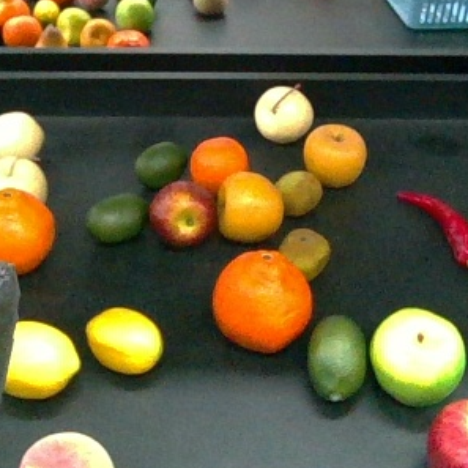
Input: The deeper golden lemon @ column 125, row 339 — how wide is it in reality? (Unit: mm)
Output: approx. 73 mm
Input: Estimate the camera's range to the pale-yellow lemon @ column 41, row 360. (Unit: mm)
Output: approx. 557 mm
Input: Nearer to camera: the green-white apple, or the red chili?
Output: the green-white apple
